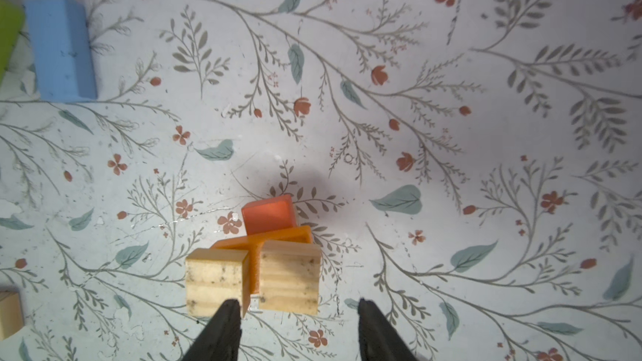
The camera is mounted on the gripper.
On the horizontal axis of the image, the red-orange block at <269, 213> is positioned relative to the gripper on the left.
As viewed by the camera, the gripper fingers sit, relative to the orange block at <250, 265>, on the right.
